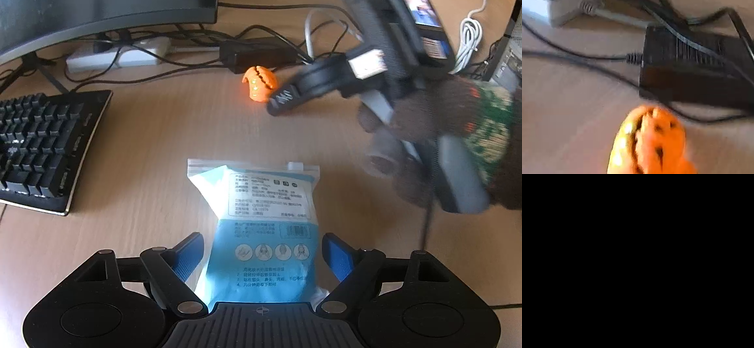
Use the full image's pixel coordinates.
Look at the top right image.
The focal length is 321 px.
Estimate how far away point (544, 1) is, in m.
0.255
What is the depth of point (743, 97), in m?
0.199
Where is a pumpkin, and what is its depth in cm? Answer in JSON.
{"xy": [647, 152], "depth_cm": 15.8}
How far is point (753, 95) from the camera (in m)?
0.197
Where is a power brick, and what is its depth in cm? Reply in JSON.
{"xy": [713, 72], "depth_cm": 19.3}
